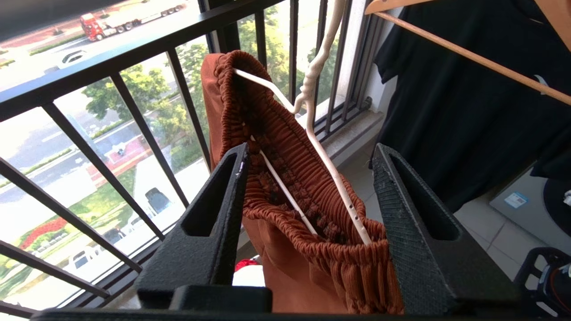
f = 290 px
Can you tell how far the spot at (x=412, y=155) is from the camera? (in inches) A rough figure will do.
34 in

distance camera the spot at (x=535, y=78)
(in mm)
554 mm

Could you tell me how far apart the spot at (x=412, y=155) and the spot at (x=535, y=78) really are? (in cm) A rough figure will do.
36 cm

